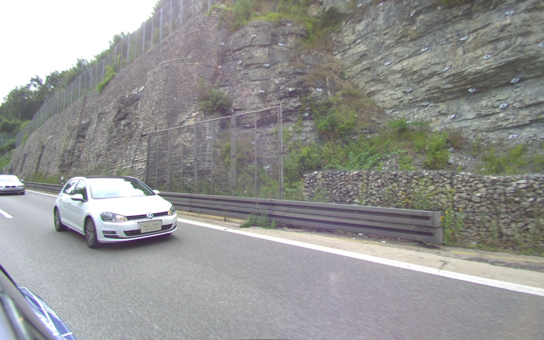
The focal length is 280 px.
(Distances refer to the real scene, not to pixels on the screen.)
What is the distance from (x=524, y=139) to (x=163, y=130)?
17.5m

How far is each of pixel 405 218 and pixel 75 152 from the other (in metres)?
27.9

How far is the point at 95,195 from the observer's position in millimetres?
7443

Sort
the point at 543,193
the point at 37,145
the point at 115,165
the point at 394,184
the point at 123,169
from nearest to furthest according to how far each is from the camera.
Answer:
the point at 543,193, the point at 394,184, the point at 123,169, the point at 115,165, the point at 37,145

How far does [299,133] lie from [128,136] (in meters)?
11.6

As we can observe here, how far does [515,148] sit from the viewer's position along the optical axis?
11.7m

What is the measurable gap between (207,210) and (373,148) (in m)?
8.93

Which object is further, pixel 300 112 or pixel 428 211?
pixel 300 112

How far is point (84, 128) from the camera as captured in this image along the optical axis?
81.9 ft

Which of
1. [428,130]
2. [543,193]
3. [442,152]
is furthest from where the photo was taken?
[428,130]

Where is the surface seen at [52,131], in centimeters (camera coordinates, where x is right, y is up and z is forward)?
(-2740, 466, 3597)

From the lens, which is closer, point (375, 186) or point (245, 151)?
point (375, 186)

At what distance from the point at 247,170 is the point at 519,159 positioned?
11315 mm

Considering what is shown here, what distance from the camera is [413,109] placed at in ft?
51.0

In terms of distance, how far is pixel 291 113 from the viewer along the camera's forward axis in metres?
16.3

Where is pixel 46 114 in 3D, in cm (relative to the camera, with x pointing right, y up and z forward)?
(-3180, 758, 4064)

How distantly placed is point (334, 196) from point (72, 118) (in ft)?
110

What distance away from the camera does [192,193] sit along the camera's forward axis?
12.6 m

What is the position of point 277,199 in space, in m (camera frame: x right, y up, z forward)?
(0.33, -1.01, 9.53)

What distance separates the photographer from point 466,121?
13651mm

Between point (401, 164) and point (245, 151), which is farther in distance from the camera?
point (245, 151)

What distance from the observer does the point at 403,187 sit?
7288mm

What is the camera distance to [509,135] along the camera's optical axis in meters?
12.4
